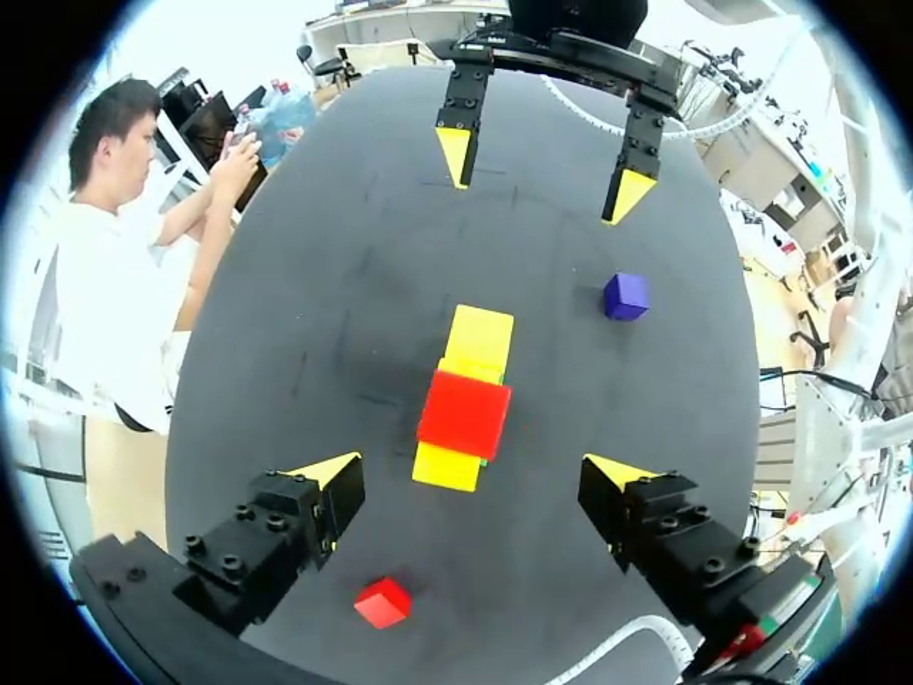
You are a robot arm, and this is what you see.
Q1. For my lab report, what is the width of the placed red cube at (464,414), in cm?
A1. 3.1 cm

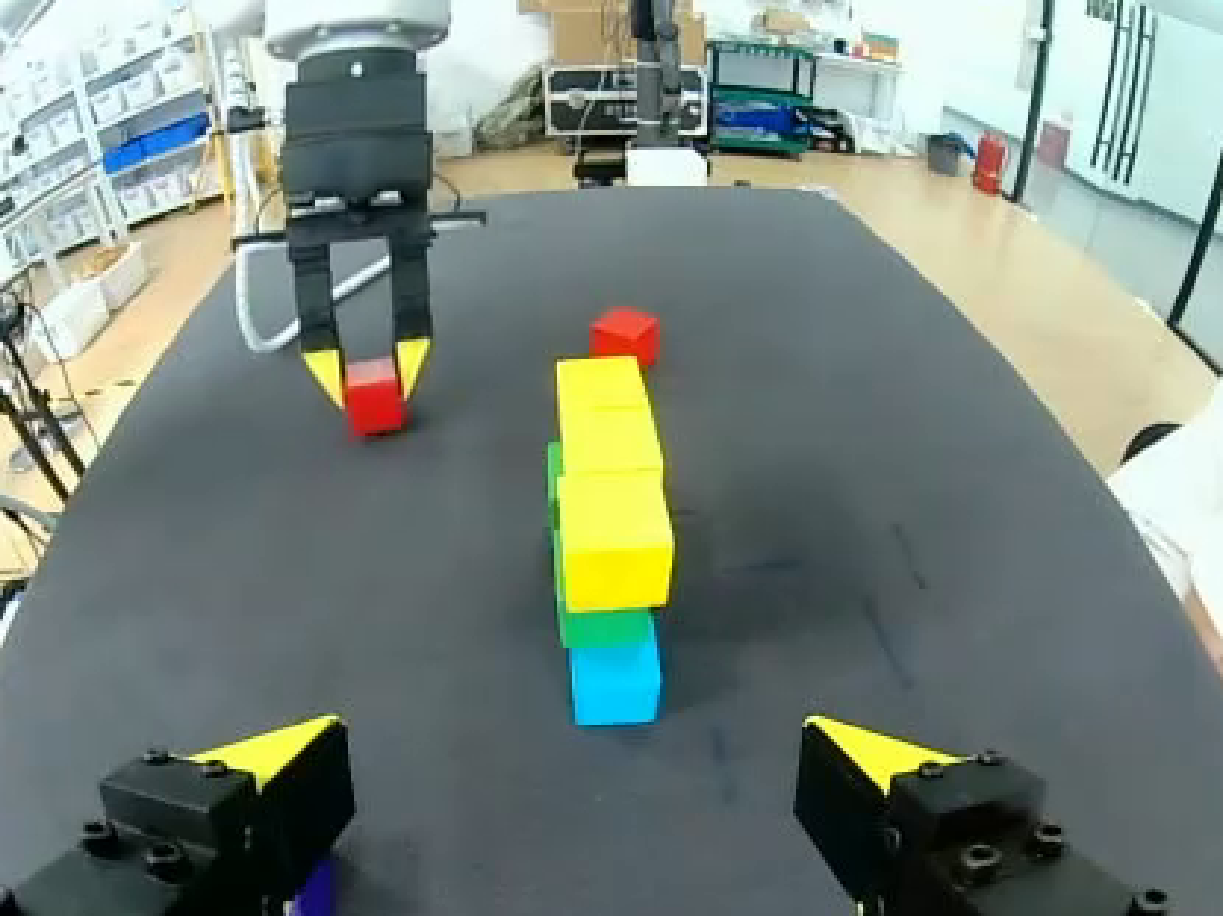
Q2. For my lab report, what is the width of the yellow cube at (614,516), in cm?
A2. 3.1 cm

